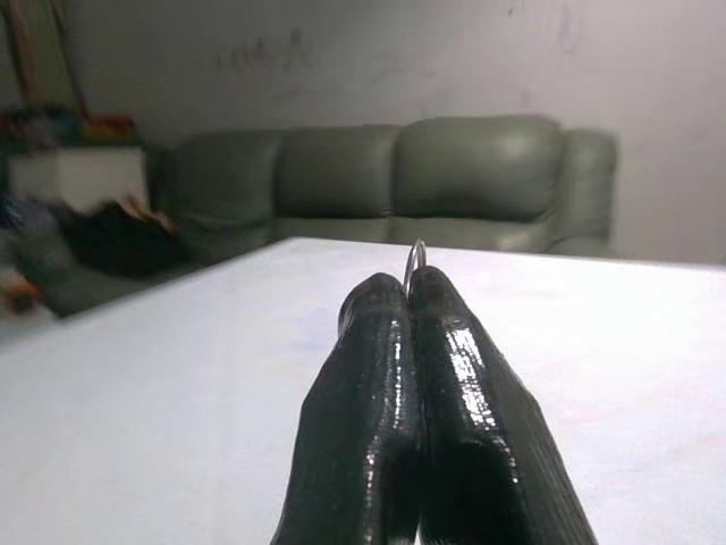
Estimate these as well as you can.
Taking pixel x=689, y=370 as the reference, pixel x=220, y=323 is farther away by 0.118 m.
The camera sees pixel x=96, y=380 at a depth of 0.367 m.
From the viewpoint of this photo, pixel x=687, y=394 is 0.324 m away.
Of pixel x=470, y=371 and pixel x=648, y=510, nearest the camera position is pixel x=470, y=371.
